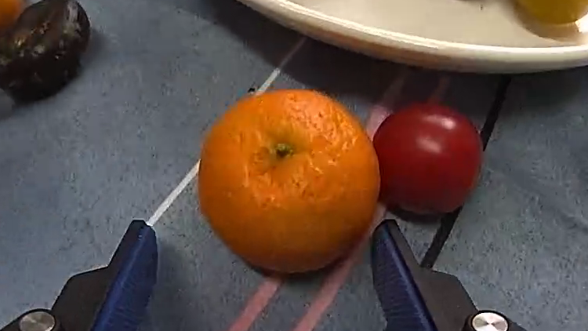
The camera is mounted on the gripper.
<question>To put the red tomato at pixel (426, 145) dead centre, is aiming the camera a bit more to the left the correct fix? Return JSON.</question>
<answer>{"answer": "no"}</answer>
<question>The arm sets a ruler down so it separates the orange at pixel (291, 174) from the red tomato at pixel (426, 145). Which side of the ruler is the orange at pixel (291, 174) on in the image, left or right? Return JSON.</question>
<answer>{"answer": "left"}</answer>
